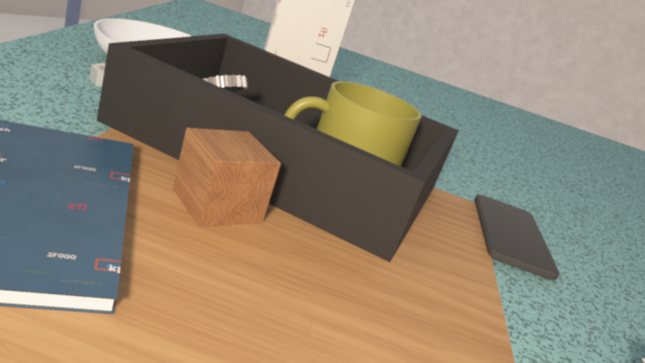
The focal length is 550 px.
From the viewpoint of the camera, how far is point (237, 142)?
43.0 cm

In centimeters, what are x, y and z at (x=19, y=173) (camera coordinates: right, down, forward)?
(-20.6, -0.5, 37.7)

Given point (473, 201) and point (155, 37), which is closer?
point (473, 201)

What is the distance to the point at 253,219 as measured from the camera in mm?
435

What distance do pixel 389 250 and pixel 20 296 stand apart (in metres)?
0.265

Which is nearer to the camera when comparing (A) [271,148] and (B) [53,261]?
(B) [53,261]

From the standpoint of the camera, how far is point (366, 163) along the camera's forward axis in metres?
0.433

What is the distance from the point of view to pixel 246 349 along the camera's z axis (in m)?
0.312

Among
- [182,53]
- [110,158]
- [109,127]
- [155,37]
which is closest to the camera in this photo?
[110,158]

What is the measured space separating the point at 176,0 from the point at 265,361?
1.023 metres

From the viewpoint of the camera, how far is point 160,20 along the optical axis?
3.159 ft

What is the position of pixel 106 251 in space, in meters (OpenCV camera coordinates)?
(-0.130, 0.042, 0.332)

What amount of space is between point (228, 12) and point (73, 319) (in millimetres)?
1041

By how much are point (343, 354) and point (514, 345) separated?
0.482 ft

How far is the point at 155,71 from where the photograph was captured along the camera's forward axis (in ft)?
1.569

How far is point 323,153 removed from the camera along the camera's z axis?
0.444m

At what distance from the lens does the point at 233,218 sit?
1.389 feet
